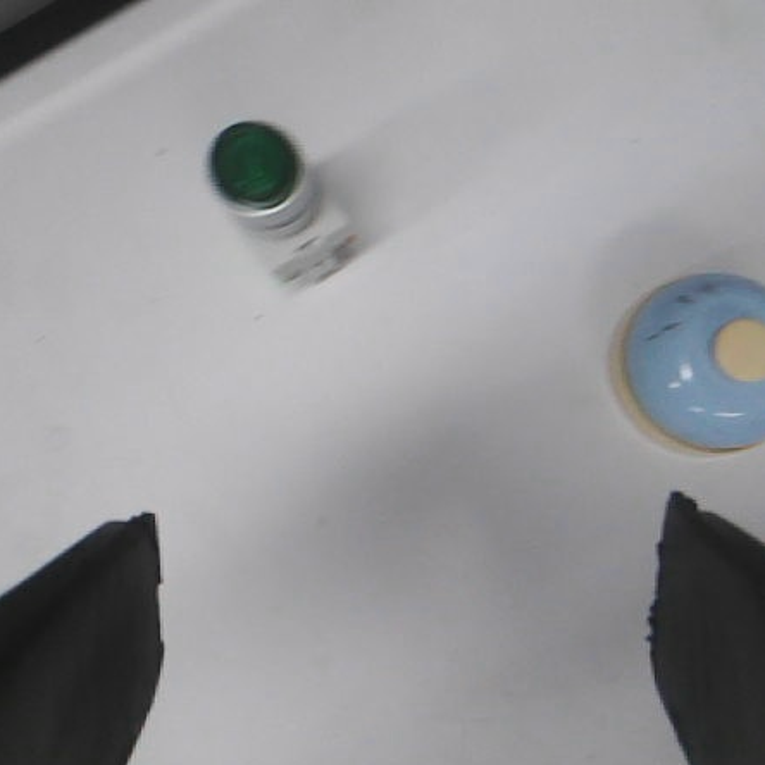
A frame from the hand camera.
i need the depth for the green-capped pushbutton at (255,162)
228 millimeters.
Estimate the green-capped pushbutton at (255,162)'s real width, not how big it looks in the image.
25 millimeters.
